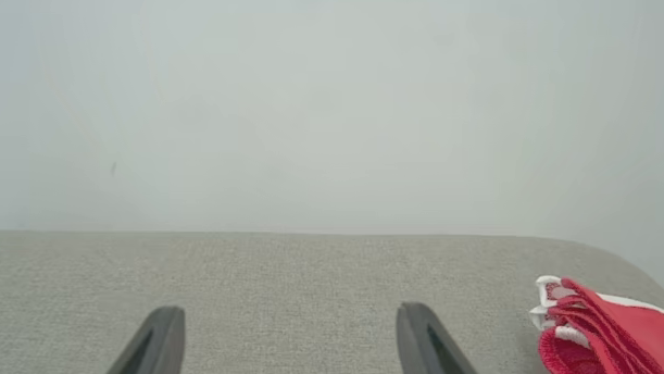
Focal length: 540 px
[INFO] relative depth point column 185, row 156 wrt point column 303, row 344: 0.321 metres
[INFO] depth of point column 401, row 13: 0.596 metres
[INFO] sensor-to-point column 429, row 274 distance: 0.397 metres
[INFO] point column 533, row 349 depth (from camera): 0.315 metres
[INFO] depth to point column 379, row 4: 0.593 metres
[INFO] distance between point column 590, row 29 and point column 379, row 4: 0.226 metres
